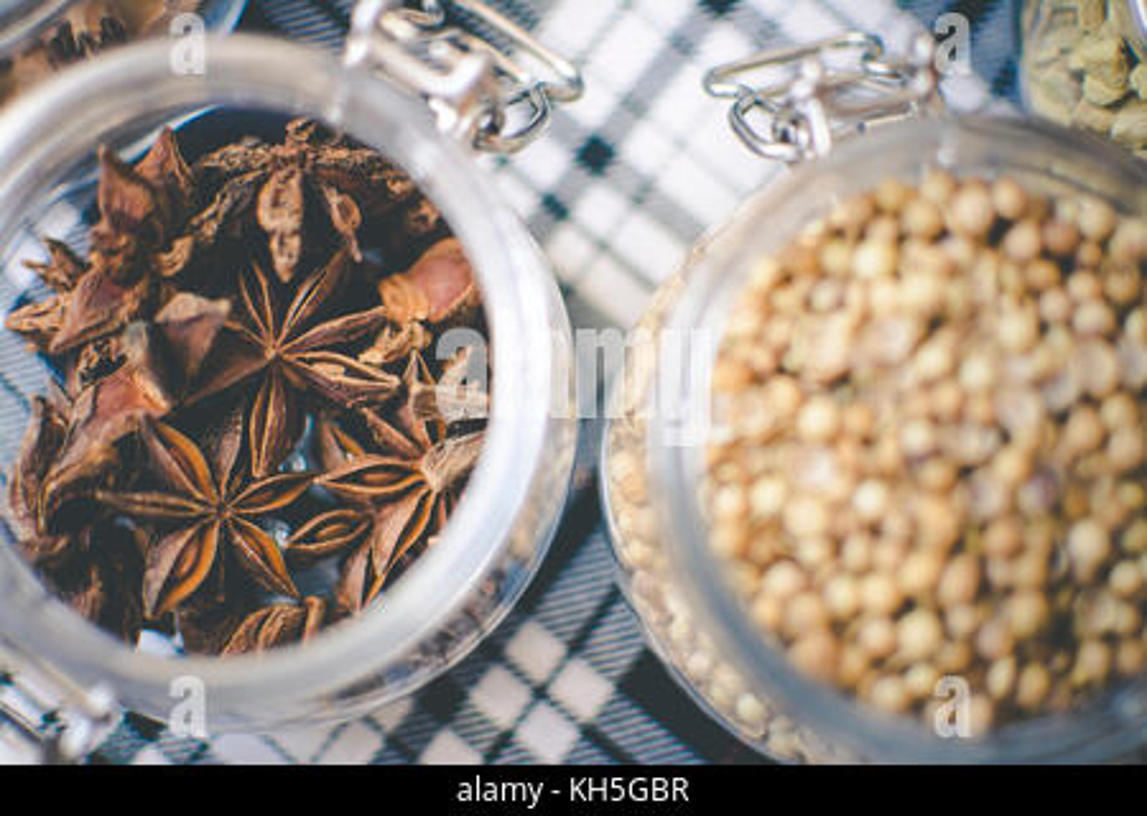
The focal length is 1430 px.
Please estimate the real-world length of the star anise at <386, 493>, taking its longest visible dimension. Use mm. No need to be exact.
Around 30 millimetres

From where this photo was taken, how far away is the star anise at <386, 493>? Use mm. No need to be exact.
Around 177 millimetres

